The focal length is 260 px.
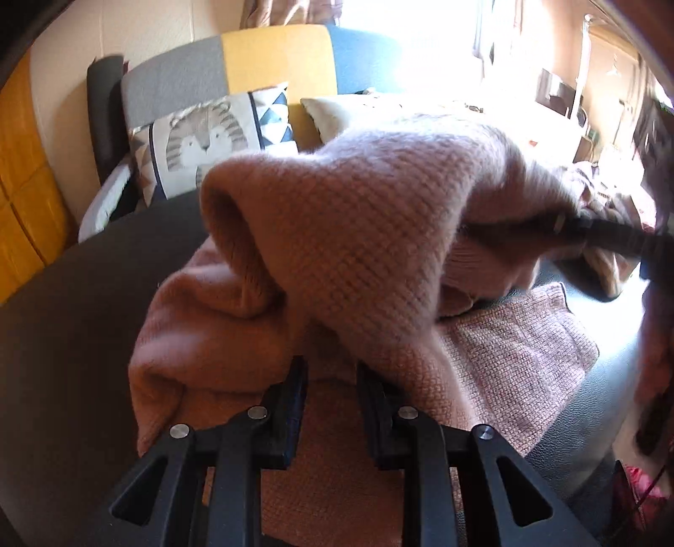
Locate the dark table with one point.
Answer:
[84, 319]

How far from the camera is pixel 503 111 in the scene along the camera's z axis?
94.2 cm

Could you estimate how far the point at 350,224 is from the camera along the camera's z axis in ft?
0.236

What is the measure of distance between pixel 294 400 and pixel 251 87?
2.983 ft

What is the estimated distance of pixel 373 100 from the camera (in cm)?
67.1

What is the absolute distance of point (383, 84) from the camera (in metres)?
0.760

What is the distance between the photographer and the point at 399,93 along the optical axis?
31.86 inches

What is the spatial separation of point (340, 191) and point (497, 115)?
148.5 centimetres

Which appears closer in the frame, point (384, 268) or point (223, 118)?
point (384, 268)

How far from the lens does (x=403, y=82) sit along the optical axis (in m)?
0.782

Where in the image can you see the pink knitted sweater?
[366,235]

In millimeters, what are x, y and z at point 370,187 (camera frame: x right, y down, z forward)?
(11, -31, 70)

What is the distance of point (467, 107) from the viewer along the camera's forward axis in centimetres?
95.2

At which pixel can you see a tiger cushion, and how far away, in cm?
[202, 139], 56.7 cm

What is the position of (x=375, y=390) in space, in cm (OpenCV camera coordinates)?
(1.5, 3.4, 8.7)

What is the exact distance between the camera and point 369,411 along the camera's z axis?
8.1cm

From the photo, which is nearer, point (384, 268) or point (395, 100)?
point (384, 268)

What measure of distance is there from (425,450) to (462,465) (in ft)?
0.068

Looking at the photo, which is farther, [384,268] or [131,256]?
[131,256]

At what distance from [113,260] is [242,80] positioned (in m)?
0.740
